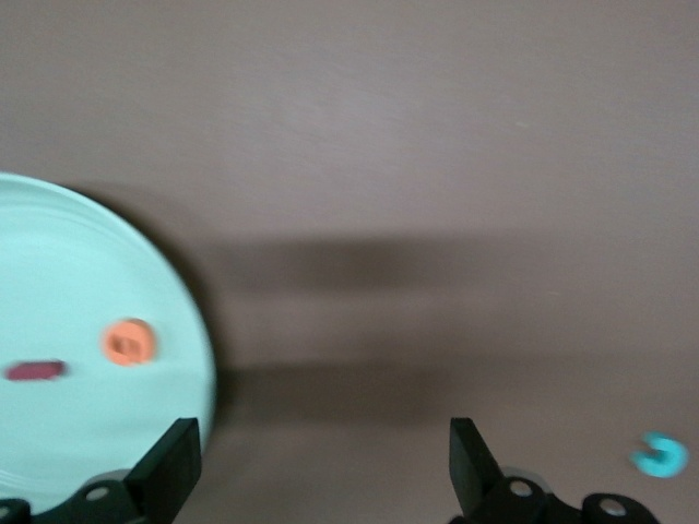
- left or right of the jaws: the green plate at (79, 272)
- Left
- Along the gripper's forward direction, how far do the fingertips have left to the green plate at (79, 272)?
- Roughly 66mm
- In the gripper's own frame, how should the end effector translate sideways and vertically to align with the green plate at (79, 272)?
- 137mm to the left, 54mm up
